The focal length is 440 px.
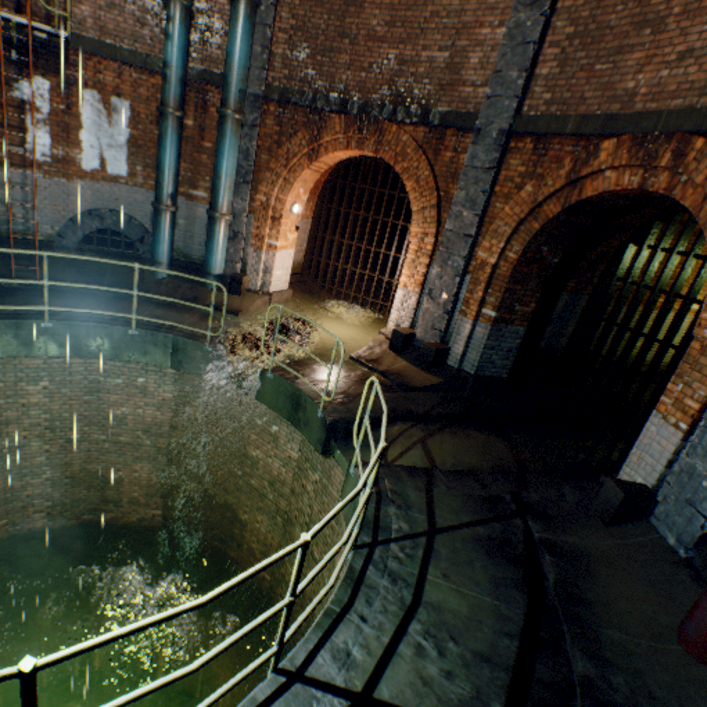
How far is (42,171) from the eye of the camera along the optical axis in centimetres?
933

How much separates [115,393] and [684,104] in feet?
33.7

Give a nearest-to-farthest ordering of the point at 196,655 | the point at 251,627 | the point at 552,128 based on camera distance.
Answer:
the point at 251,627 < the point at 552,128 < the point at 196,655

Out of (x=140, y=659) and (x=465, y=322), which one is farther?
(x=140, y=659)

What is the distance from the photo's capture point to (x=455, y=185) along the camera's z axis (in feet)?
29.3

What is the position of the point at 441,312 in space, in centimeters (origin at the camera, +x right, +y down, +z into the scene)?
(174, -81, 917)

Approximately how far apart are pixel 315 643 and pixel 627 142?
285 inches

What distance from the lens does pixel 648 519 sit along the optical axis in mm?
5314

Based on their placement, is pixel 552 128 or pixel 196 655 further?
pixel 196 655

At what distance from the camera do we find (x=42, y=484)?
8847 mm

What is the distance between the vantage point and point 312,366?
27.7 feet

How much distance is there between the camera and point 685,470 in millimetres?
4995

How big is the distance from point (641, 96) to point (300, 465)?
7592mm

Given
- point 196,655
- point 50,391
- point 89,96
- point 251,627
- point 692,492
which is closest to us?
point 251,627

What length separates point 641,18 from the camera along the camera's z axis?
657 cm

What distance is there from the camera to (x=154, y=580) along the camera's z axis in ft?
35.3

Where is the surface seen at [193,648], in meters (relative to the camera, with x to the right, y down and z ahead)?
(-4.26, 7.81, 11.23)

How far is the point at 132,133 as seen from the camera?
9.82 m

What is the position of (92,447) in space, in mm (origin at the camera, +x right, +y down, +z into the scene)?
(-5672, 2035, 9123)

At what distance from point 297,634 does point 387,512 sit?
496cm

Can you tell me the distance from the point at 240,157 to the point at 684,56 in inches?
314

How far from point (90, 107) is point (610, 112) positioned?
9.92m

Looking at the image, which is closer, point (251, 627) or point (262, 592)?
point (251, 627)
